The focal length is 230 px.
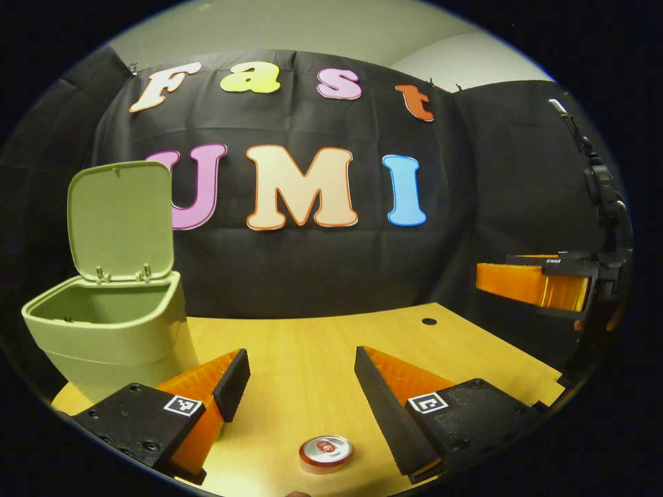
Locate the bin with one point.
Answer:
[110,331]

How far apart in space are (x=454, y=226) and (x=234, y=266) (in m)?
0.797

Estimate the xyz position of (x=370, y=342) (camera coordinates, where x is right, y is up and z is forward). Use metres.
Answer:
(0.111, -0.282, 0.534)

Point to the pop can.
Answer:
(326, 451)

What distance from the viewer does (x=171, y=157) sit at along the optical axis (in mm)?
508

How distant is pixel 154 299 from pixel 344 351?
0.438 meters

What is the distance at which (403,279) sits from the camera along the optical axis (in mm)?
748

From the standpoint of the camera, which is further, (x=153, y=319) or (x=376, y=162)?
(x=376, y=162)

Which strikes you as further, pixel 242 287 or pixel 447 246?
pixel 447 246

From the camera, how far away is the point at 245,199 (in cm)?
59.7

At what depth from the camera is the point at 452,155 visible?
724 mm

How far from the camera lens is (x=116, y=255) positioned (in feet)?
0.707

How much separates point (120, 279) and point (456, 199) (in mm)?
1011

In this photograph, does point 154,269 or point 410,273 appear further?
point 410,273

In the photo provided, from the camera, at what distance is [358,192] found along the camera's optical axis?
67.6 cm

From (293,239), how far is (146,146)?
0.645 meters

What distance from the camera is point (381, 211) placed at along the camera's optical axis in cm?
69.6

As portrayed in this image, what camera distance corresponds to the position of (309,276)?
0.680 meters

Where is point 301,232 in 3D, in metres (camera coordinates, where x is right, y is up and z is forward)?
(-0.089, 0.055, 0.652)
